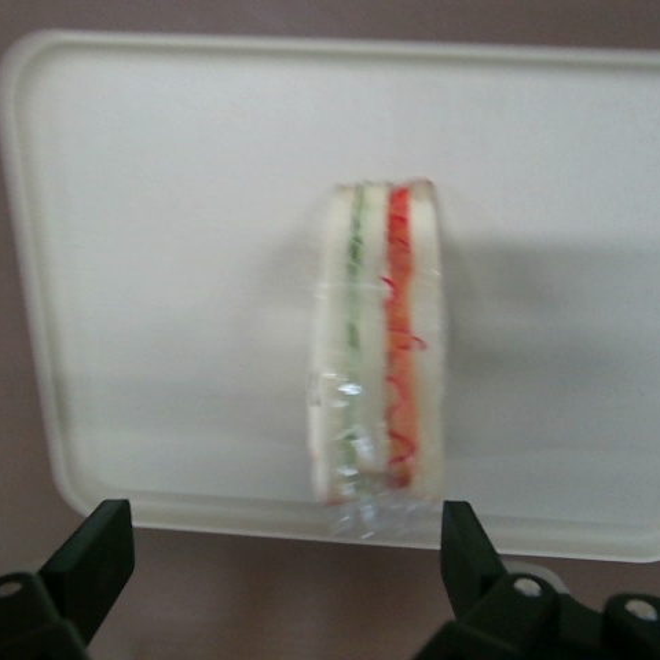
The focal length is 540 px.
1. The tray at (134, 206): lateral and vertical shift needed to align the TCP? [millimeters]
Roughly 86 mm to the left and 99 mm up.
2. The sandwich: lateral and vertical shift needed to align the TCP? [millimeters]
Roughly 29 mm to the right and 40 mm up.
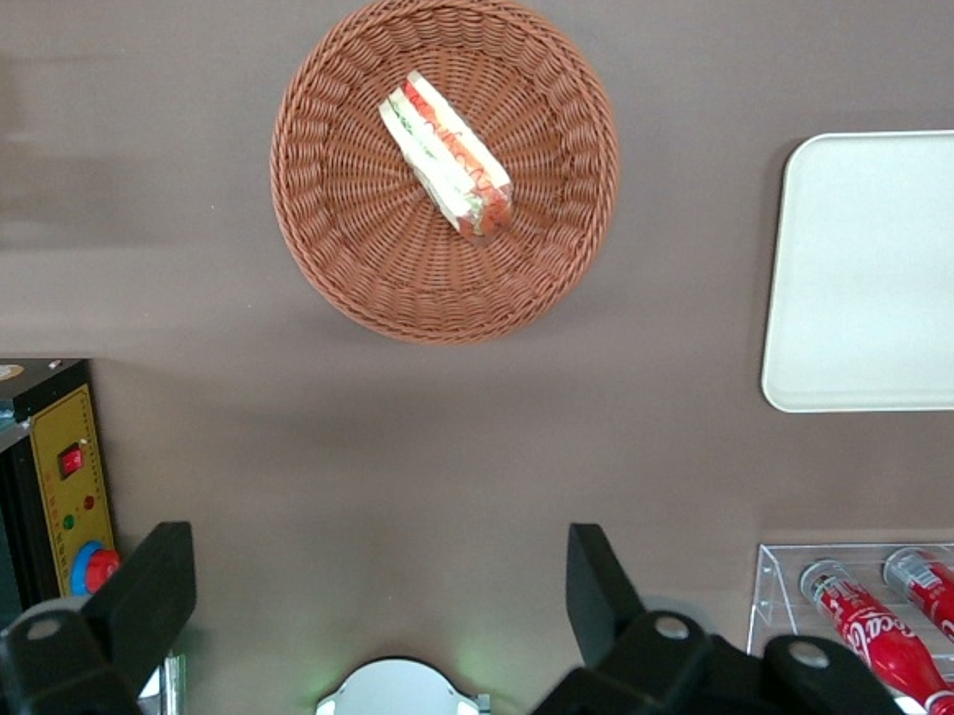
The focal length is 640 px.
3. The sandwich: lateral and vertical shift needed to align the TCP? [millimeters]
Roughly 23 mm to the right and 131 mm up.
